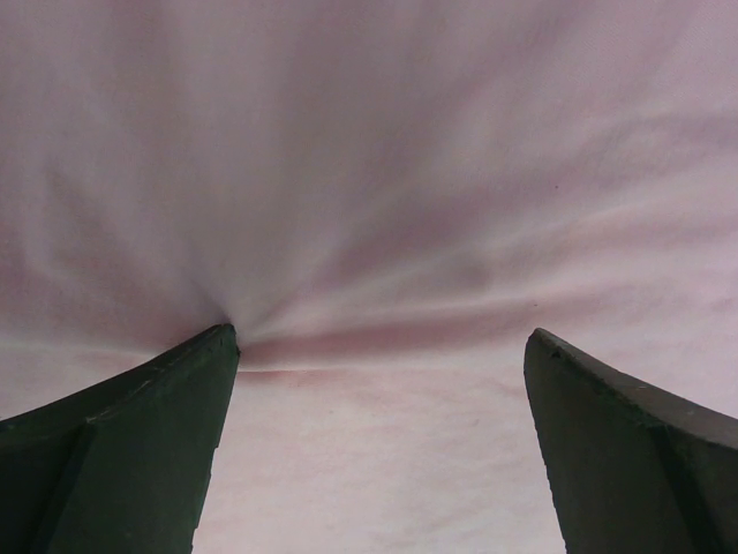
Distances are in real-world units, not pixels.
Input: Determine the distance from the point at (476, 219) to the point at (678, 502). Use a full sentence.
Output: Taking depth into account, the point at (476, 219) and the point at (678, 502) are 94 millimeters apart.
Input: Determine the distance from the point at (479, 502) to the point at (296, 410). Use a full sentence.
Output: Taking depth into account, the point at (479, 502) and the point at (296, 410) are 117 millimeters apart.
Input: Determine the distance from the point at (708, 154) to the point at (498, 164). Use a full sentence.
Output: Taking depth into account, the point at (708, 154) and the point at (498, 164) are 74 millimeters apart.
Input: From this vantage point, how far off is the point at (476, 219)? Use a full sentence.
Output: The depth of the point at (476, 219) is 150 millimeters.
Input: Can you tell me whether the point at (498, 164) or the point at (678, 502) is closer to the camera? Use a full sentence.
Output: Between the point at (498, 164) and the point at (678, 502), the one closer to the camera is the point at (678, 502).
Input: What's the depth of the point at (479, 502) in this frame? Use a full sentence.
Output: From where the picture was taken, the point at (479, 502) is about 238 millimeters away.
